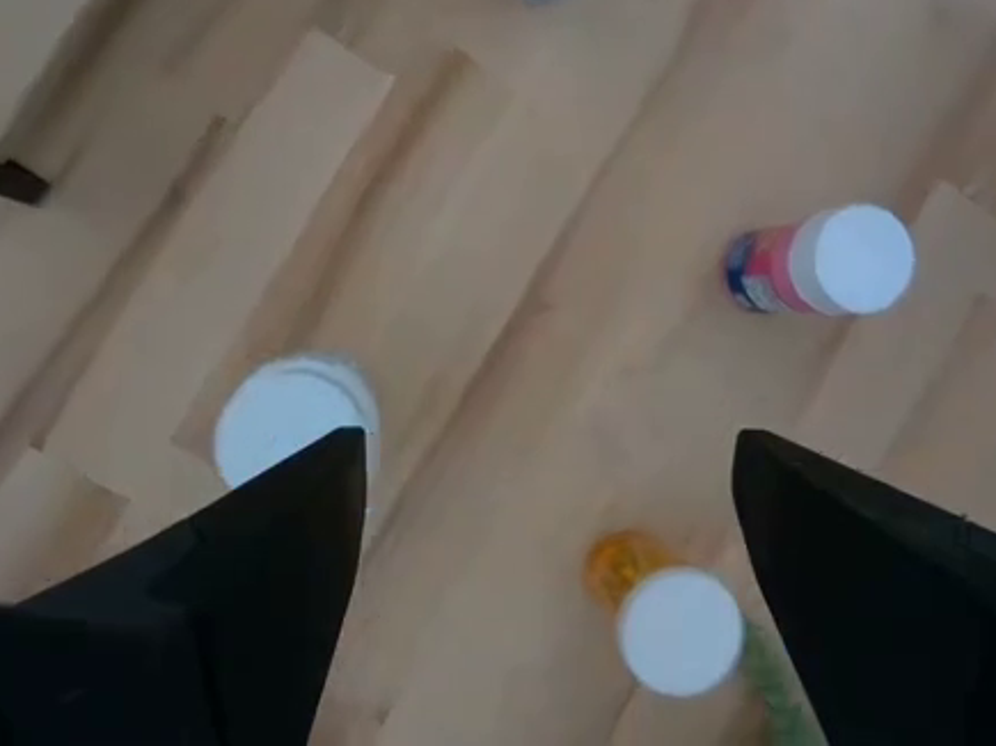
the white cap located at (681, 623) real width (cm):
4.6
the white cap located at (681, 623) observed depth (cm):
26.9
